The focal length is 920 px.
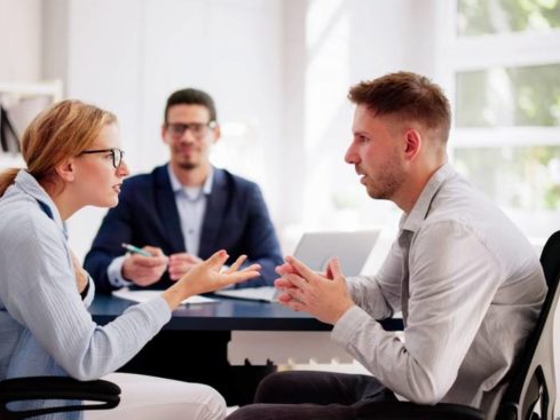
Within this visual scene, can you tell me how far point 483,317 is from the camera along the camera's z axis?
1.97 metres

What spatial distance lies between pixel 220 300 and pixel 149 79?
7.43 ft

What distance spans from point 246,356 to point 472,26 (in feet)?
9.60

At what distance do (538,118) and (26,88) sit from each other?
2554 mm

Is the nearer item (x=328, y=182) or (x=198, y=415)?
(x=198, y=415)

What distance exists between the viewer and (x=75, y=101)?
219 centimetres

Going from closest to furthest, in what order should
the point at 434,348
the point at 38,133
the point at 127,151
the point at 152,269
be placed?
the point at 434,348 < the point at 38,133 < the point at 152,269 < the point at 127,151

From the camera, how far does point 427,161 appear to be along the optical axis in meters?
2.13

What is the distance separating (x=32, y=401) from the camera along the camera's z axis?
1972 millimetres

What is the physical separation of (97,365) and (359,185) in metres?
3.49

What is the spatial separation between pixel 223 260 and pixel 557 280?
780 millimetres

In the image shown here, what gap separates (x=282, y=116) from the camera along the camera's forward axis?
546 cm

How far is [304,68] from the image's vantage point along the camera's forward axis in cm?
531

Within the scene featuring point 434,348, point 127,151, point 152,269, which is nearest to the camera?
point 434,348

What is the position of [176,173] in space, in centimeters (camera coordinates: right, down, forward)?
(-40, -14, 355)

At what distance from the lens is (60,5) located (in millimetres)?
4676

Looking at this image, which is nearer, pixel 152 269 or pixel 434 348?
pixel 434 348

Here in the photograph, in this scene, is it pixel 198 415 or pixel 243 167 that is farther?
pixel 243 167

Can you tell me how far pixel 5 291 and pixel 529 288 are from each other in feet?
3.65

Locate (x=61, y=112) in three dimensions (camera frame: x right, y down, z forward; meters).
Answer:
(-0.51, -0.23, 2.13)

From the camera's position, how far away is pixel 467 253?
1.88 m

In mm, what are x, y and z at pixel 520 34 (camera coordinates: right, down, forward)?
(1228, -895, 4772)

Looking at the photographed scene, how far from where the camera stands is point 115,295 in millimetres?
2943
